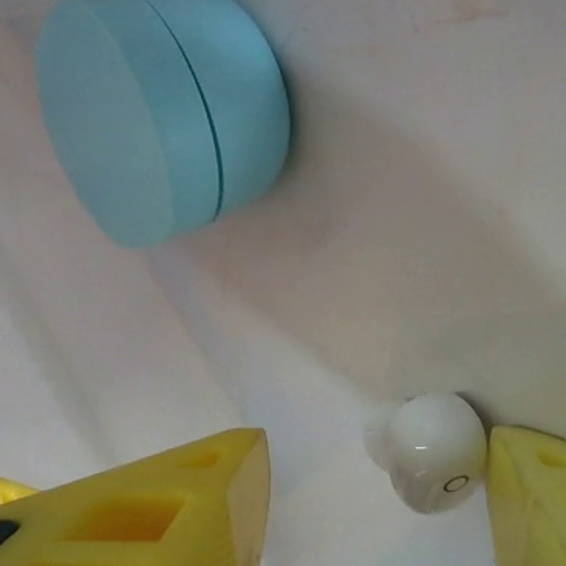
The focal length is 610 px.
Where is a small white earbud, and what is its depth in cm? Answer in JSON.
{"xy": [433, 453], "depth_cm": 9.0}
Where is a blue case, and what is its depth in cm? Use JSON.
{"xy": [166, 104], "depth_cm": 8.0}
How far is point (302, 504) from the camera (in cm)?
18.6
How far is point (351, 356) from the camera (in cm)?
11.9
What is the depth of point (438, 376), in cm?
10.0
